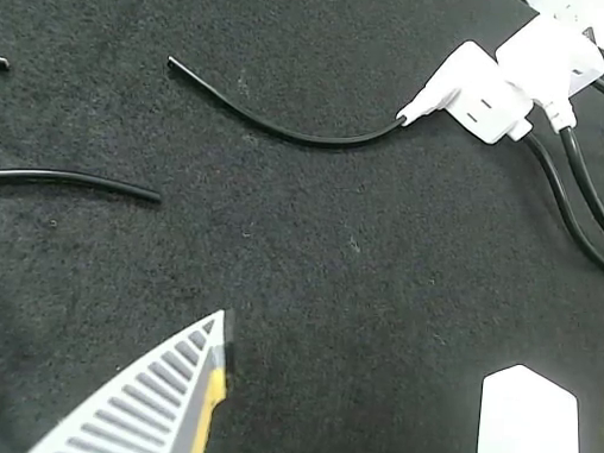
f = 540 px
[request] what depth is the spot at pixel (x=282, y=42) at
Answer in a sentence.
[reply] The distance between the lens and the spot at pixel (x=282, y=42) is 26.4 cm.
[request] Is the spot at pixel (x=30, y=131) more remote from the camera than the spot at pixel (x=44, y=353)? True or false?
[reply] True.
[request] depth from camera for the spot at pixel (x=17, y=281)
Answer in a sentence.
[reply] The z-distance from the camera to the spot at pixel (x=17, y=281) is 15.9 cm.
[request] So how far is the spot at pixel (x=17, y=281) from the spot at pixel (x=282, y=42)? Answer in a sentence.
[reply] Measured point to point, the spot at pixel (x=17, y=281) and the spot at pixel (x=282, y=42) are 16.8 cm apart.
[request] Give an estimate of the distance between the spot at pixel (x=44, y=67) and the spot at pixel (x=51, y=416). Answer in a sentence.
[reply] distance from the spot at pixel (x=44, y=67) to the spot at pixel (x=51, y=416) is roughly 12.8 cm
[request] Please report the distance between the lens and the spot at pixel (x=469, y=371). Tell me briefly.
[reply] The depth of the spot at pixel (x=469, y=371) is 22.2 cm.
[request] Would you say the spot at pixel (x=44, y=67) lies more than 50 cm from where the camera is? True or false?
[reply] False.
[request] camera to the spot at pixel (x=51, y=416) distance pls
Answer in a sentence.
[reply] Seen from the camera, the spot at pixel (x=51, y=416) lies at a depth of 14.7 cm.
